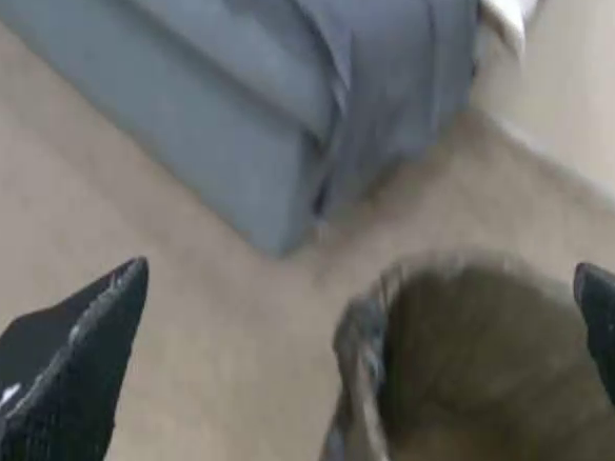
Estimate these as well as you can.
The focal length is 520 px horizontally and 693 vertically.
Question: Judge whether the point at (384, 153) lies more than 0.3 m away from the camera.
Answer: Yes.

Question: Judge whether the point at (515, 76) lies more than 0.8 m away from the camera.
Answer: Yes.

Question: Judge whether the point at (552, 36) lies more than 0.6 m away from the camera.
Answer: Yes.

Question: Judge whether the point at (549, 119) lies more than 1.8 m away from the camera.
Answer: No.

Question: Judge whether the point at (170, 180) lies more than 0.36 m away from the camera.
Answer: Yes.

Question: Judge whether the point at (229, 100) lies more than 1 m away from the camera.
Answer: No.

